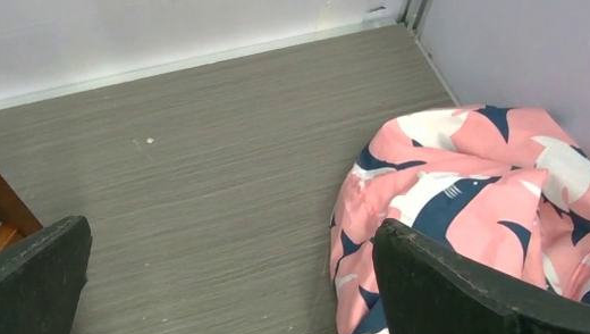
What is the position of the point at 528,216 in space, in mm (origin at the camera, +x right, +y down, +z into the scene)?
(195, 42, 438)

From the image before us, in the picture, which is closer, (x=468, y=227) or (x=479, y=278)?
(x=479, y=278)

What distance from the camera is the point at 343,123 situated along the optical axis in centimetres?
63.4

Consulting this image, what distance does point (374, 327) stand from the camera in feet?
1.29

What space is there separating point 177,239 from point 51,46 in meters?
0.30

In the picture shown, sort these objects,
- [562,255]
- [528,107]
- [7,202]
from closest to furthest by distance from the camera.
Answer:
1. [7,202]
2. [562,255]
3. [528,107]

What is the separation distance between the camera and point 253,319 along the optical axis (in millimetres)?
493

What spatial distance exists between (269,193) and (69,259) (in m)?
0.44

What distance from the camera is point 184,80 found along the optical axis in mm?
653

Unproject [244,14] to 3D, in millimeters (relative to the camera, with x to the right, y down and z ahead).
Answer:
(-70, -207, 662)

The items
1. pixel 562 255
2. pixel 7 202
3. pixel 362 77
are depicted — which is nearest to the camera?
pixel 7 202

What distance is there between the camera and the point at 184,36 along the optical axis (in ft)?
2.15

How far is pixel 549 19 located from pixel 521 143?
5.36 inches

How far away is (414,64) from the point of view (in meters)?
0.70

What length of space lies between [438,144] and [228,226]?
0.24 metres

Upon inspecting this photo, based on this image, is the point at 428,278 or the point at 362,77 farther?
the point at 362,77

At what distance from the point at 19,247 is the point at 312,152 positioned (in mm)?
505

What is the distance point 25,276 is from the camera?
3.95 inches

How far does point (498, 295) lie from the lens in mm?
91

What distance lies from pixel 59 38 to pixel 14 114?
0.12 metres

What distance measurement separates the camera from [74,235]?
133 millimetres

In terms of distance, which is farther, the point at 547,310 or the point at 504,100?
the point at 504,100

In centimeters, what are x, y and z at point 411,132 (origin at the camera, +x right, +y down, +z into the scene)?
(12.3, -3.7, 54.5)
